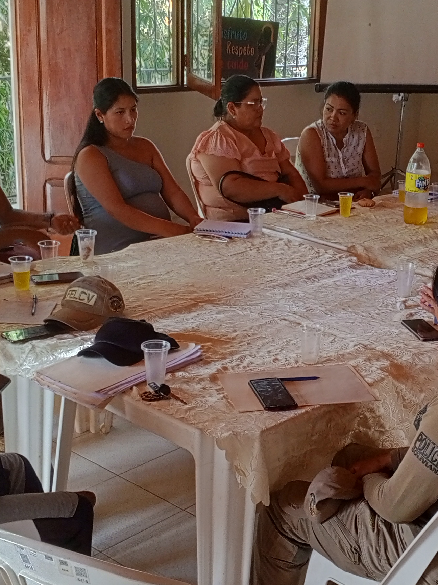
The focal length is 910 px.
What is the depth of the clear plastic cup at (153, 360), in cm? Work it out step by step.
Edges: (156, 339), (150, 384)
Actual span ≈ 9.5 cm
Span in the image = √((156 − 150)² + (384 − 339)²) = 45 px
Distance = focal length × actual span ÷ span in the image = 910 × 9.5 ÷ 45 = 192.1 cm
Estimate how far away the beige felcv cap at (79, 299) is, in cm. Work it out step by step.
Edges: (44, 321), (117, 288)
Actual span ≈ 19.8 cm
Span in the image = √((117 − 44)² + (321 − 288)²) = 80 px
Distance = focal length × actual span ÷ span in the image = 910 × 19.8 ÷ 80 = 225.2 cm
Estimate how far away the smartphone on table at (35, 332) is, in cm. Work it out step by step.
Edges: (6, 339), (66, 325)
Actual span ≈ 14.6 cm
Span in the image = √((66 − 6)² + (339 − 325)²) = 62 px
Distance = focal length × actual span ÷ span in the image = 910 × 14.6 ÷ 62 = 214.3 cm
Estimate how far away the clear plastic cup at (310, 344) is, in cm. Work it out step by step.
Edges: (313, 323), (308, 364)
Actual span ≈ 9.4 cm
Span in the image = √((313 − 308)² + (364 − 323)²) = 41 px
Distance = focal length × actual span ÷ span in the image = 910 × 9.4 ÷ 41 = 208.6 cm
